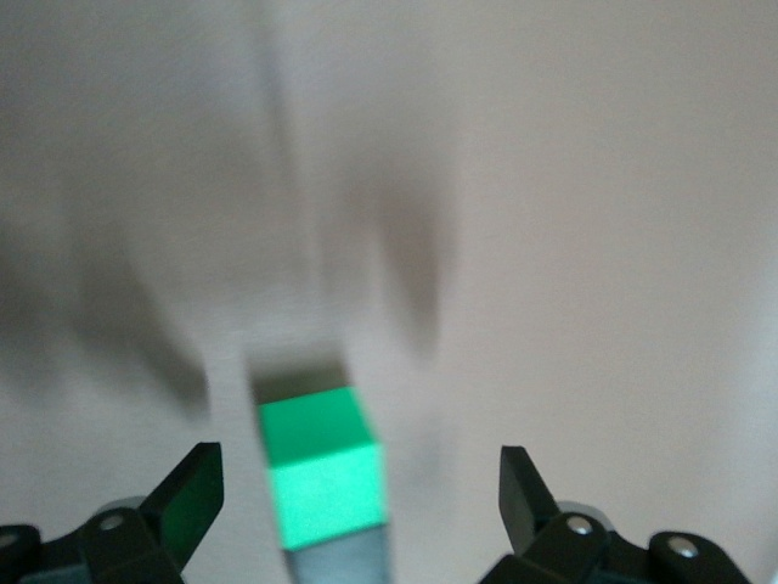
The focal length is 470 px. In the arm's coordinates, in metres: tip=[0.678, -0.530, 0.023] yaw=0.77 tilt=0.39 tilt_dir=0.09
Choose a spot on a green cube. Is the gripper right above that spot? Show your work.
Green cube: at (322, 467)
Where the gripper would land: (363, 475)
Gap right in the image: about -0.015 m
Gap up in the image: about 0.016 m
Image right, in the arm's axes = (cos(yaw), sin(yaw)) = (cos(0.77), sin(0.77)) = (0.718, 0.696)
Image up, in the arm's axes = (-sin(yaw), cos(yaw)) = (-0.696, 0.718)
Move = gap right * image right + gap up * image up = -0.015 * (0.718, 0.696) + 0.016 * (-0.696, 0.718) = (-0.022, 0.001) m
New position = tip + move = (0.678, -0.530) + (-0.022, 0.001) = (0.656, -0.529) m
Distance to move = sqrt((-0.022)^2 + 0.001^2) = 0.022 m
Lined up (within 0.02 m)? 0.022 >= 0.02, so no
